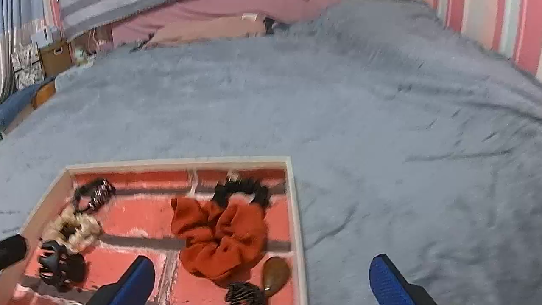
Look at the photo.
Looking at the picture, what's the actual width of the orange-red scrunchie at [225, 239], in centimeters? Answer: Roughly 7.4 cm.
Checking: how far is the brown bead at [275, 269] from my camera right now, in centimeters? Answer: Roughly 22.7 cm.
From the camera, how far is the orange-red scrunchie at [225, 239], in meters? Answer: Roughly 0.224 m.
